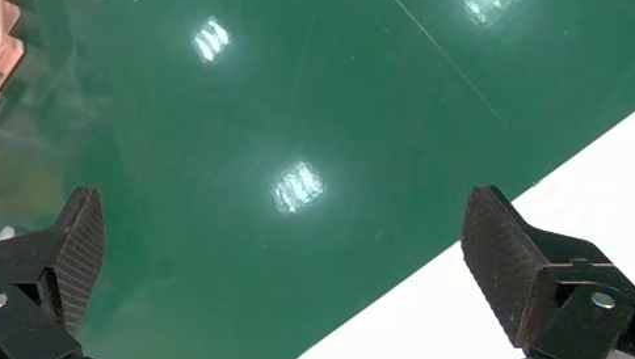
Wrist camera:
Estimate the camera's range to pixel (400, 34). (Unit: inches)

16.7 in

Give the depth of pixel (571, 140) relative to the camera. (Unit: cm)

33.5 cm

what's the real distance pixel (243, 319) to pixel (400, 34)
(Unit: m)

0.250 m

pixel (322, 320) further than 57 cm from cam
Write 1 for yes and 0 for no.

0

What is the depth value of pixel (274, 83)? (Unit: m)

0.494 m

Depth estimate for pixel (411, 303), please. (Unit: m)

0.364 m

